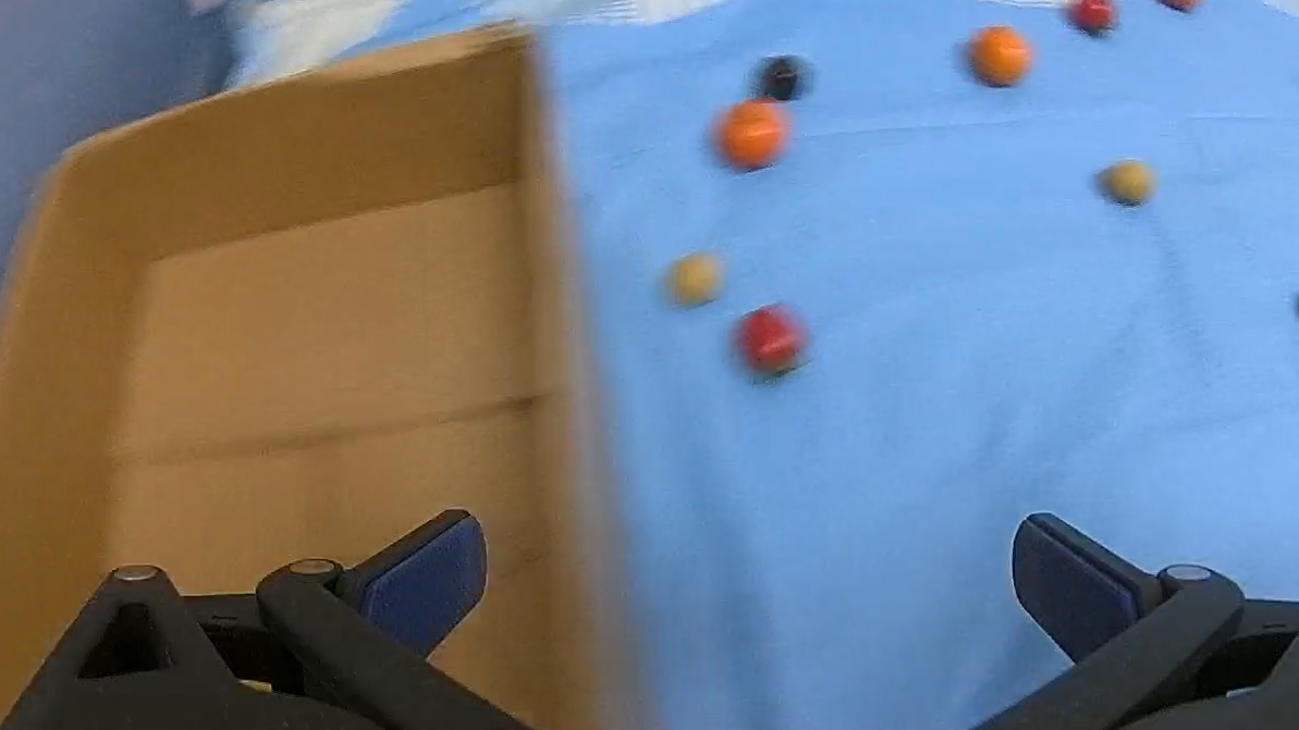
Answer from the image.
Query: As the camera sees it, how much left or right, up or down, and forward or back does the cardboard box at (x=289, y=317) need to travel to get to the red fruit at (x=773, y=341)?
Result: 26.7 cm to the right / 1.2 cm down / 0.9 cm back
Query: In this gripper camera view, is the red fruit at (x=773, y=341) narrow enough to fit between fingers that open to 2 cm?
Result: no
